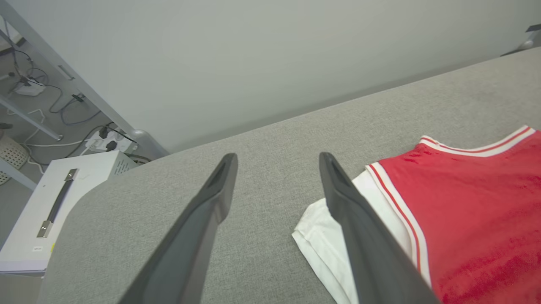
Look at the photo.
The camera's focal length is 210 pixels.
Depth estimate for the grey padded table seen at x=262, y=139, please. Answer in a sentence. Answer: Relative to the camera, the grey padded table seen at x=262, y=139 sits at a depth of 32.8 cm.
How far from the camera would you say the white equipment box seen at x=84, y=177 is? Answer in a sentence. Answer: Judging by eye, the white equipment box seen at x=84, y=177 is 58.2 cm from the camera.
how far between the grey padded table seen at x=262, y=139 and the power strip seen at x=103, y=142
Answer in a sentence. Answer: The grey padded table seen at x=262, y=139 and the power strip seen at x=103, y=142 sit about 86.1 cm from each other.
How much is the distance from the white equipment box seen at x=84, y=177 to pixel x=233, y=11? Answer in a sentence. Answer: The distance separating the white equipment box seen at x=84, y=177 and pixel x=233, y=11 is roughly 62.0 cm.
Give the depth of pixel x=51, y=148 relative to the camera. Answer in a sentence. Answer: Looking through the camera, pixel x=51, y=148 is about 93.1 cm away.
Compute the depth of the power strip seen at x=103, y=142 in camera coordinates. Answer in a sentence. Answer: The power strip seen at x=103, y=142 sits 84.7 cm from the camera.
